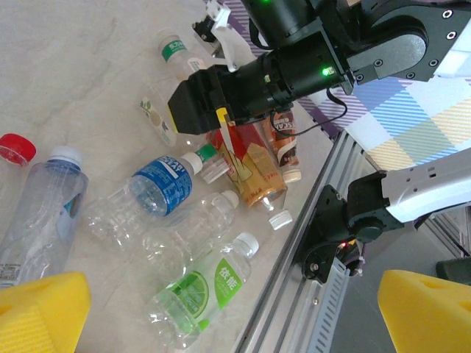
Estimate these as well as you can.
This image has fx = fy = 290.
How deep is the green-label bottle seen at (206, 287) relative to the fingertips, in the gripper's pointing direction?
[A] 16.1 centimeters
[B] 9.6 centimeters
[A] 16.1 centimeters
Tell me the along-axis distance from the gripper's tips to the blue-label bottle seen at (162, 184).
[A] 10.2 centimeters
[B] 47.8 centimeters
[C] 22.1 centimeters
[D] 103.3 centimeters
[C] 22.1 centimeters
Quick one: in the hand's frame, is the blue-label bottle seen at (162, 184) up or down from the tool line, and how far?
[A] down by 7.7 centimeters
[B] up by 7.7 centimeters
[A] down by 7.7 centimeters
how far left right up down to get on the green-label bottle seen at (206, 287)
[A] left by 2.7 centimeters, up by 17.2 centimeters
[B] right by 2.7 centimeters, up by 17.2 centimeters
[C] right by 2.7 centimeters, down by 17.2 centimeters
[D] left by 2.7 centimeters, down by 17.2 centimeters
[D] left by 2.7 centimeters, down by 17.2 centimeters
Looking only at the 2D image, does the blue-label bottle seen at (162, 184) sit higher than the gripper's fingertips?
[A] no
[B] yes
[B] yes
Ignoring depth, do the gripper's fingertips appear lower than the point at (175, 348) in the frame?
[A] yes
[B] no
[B] no
